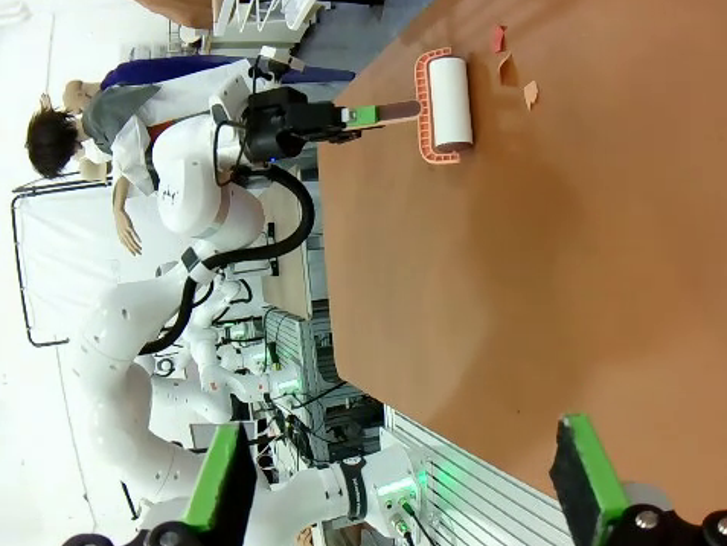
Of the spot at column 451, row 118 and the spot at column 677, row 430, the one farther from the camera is the spot at column 451, row 118.
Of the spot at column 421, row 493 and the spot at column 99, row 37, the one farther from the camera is the spot at column 99, row 37.
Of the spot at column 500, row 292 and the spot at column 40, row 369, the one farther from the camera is the spot at column 40, row 369.
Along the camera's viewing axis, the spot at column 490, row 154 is 59 cm out.
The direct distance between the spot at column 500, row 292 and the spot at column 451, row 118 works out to 20 cm.
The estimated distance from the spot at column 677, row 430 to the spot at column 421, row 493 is 77 cm.
